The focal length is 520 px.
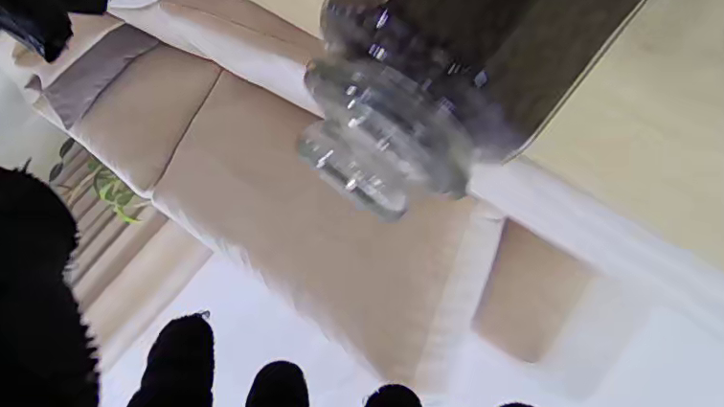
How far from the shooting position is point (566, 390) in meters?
0.493

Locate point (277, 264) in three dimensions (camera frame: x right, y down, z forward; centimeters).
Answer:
(-9.5, 6.8, 57.3)

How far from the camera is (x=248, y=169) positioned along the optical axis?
0.625 metres

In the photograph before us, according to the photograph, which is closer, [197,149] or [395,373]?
[395,373]

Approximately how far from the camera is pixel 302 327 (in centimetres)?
54.3

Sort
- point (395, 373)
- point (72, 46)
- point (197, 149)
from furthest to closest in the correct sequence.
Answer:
point (72, 46) > point (197, 149) > point (395, 373)

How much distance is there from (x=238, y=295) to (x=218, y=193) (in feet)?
0.426

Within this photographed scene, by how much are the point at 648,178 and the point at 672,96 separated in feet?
0.394

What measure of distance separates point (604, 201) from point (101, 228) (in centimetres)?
56.9

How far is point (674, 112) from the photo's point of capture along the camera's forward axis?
366 mm

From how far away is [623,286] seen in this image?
1.697 feet

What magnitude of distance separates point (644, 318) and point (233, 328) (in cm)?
38.8

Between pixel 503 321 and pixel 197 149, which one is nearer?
pixel 503 321

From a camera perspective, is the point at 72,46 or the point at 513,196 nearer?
the point at 513,196

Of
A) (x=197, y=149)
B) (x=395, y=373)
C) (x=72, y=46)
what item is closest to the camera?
(x=395, y=373)

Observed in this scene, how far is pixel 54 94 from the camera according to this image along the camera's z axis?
0.771m

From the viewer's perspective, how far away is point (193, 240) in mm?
602

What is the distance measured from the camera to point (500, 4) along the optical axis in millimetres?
210

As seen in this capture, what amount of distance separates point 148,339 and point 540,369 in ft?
1.325

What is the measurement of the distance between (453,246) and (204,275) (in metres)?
0.276

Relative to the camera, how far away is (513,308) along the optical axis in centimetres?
52.3

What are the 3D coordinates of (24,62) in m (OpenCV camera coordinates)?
(-0.619, -0.260, 0.870)

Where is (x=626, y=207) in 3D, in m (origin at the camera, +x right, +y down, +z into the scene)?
(0.237, 0.003, 0.524)
